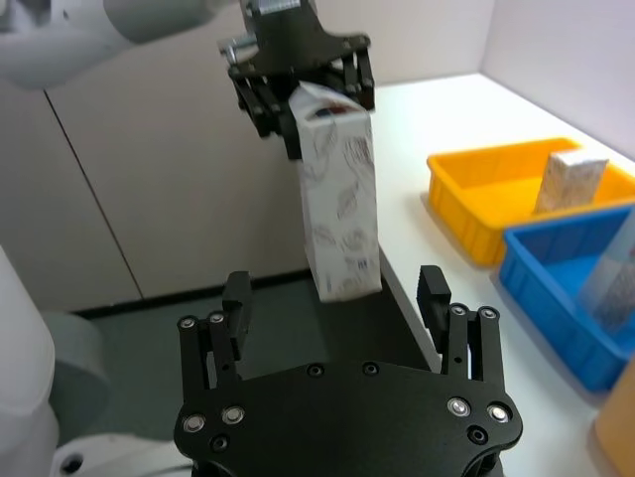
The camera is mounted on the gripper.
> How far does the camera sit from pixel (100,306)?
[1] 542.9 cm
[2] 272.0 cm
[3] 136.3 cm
[3] 136.3 cm
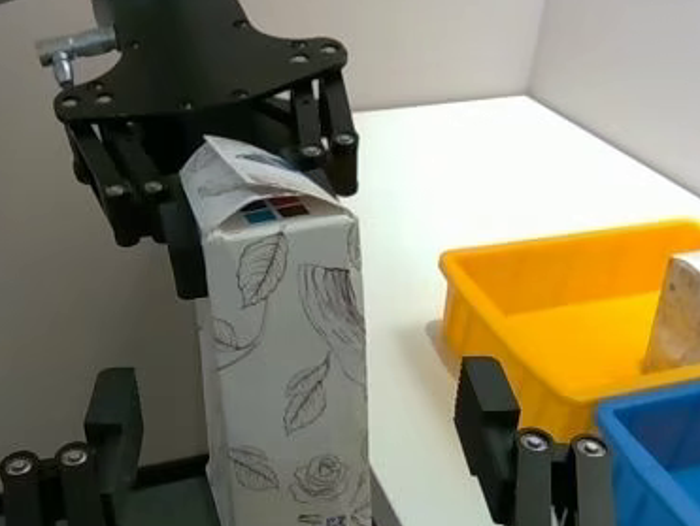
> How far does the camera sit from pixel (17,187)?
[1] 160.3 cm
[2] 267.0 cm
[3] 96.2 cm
[3] 96.2 cm
